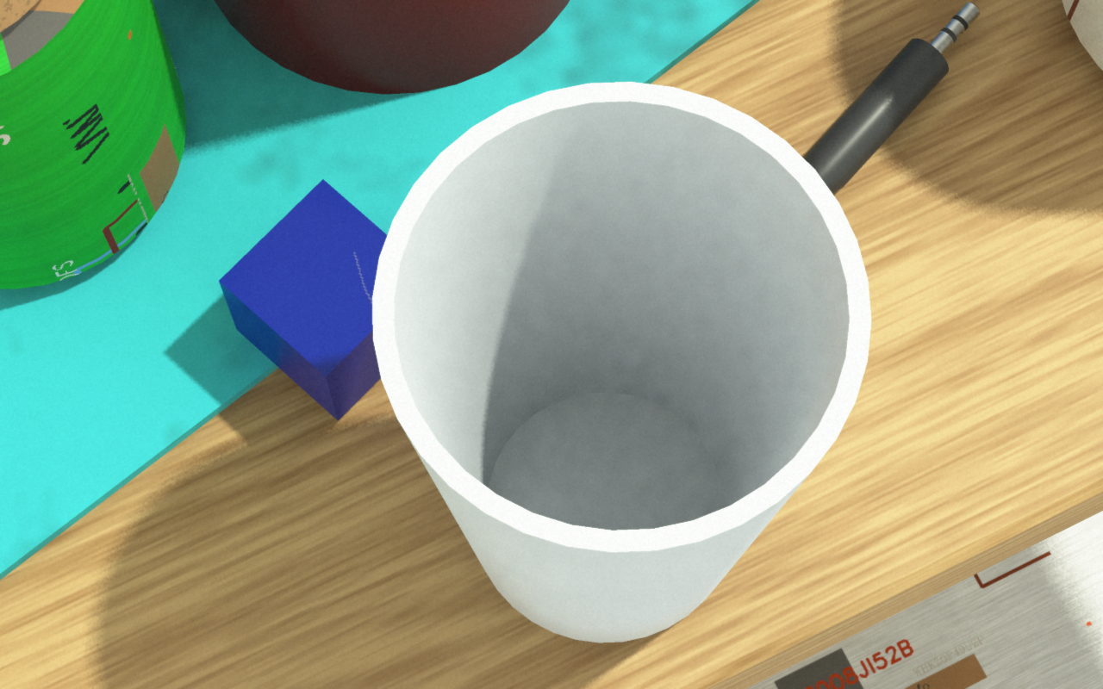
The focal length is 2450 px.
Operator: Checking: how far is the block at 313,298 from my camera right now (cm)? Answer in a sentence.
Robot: The block at 313,298 sits about 42.7cm away.
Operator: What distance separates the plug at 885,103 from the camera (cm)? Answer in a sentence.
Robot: It's about 46.0cm away.
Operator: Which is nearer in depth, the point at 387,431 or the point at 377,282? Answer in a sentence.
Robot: The point at 377,282 is nearer the lens.
